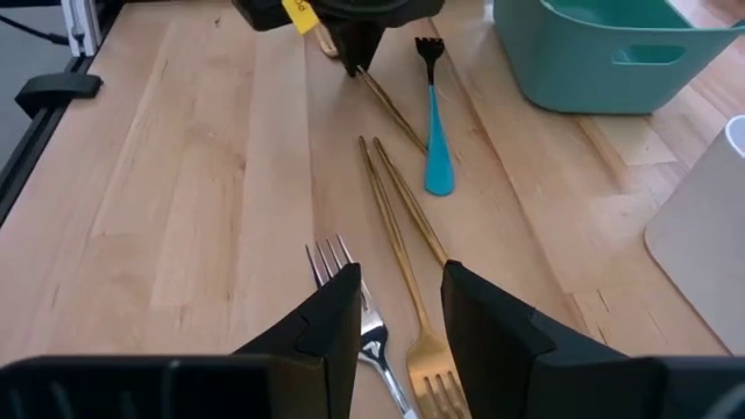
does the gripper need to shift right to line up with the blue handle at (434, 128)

yes

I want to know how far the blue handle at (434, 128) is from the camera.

0.295 meters

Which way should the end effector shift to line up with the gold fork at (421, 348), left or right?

right

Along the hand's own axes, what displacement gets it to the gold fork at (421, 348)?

right by 0.016 meters, then down by 0.077 meters, then forward by 0.060 meters

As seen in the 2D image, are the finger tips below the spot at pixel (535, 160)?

yes

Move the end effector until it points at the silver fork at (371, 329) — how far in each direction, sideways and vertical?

left by 0.010 meters, then down by 0.071 meters

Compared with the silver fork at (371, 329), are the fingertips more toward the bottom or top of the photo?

top

